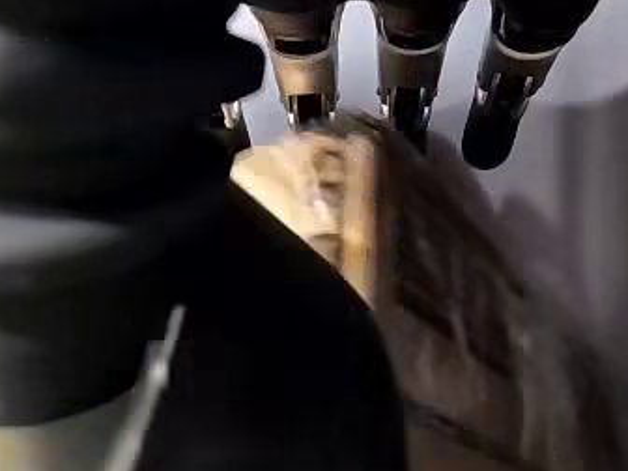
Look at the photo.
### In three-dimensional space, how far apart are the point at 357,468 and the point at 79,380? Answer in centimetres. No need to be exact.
3

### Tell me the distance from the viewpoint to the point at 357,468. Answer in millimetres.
74

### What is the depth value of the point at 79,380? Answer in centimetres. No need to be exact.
6

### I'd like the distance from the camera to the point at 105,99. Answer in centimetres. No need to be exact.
5

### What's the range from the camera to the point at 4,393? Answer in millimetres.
64

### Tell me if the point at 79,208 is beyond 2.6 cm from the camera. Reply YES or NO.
YES

